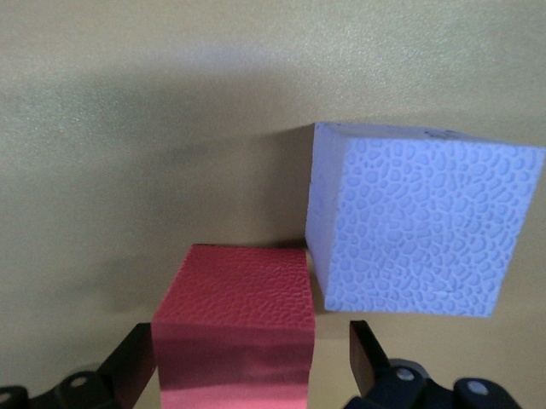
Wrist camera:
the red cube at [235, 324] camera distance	5 inches
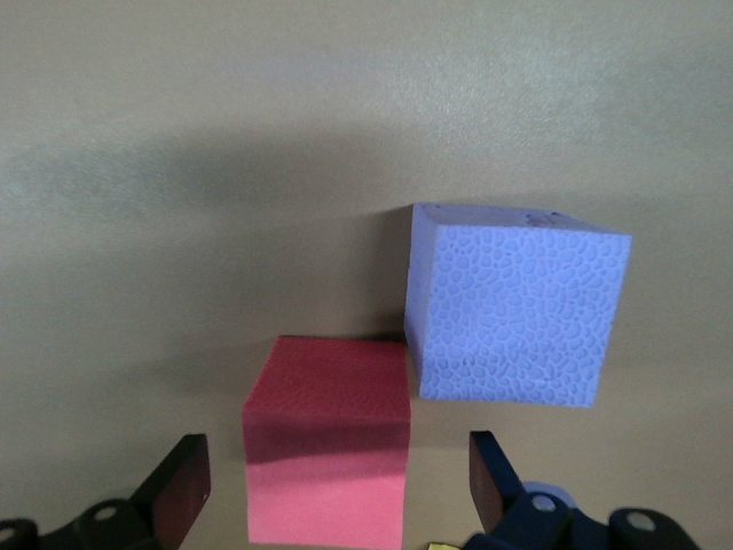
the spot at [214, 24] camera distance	7 inches
